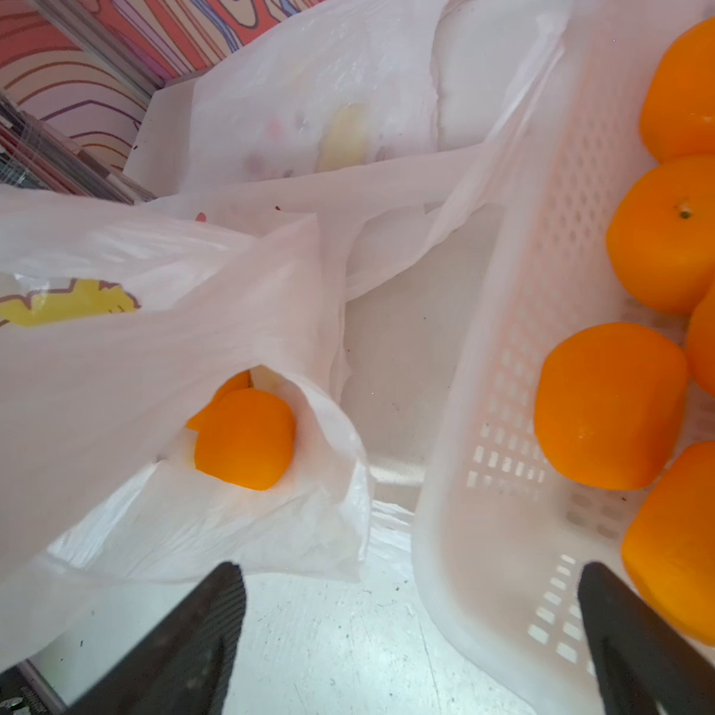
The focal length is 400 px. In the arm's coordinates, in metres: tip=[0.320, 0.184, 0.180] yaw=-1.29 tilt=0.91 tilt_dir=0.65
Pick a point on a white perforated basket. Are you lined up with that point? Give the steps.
White perforated basket: pixel (500, 433)
Where the gripper would land if lowered vertically: (505, 556)
Gap right in the picture: about 0.004 m
Gap up in the picture: about 0.050 m
Picture right, in the arm's axes = (cos(yaw), sin(yaw)) = (cos(-1.29), sin(-1.29)) = (0.277, -0.961)
Picture up, in the arm's axes = (-sin(yaw), cos(yaw)) = (0.961, 0.277)
Move = gap right * picture right + gap up * picture up = 0.004 * (0.277, -0.961) + 0.050 * (0.961, 0.277) = (0.049, 0.010) m
Target = tip + move = (0.320, 0.184) + (0.049, 0.010) = (0.369, 0.194) m
Length of the move = sqrt(0.049^2 + 0.010^2) = 0.050 m
Lined up (within 0.02 m)? 0.050 >= 0.02, so no
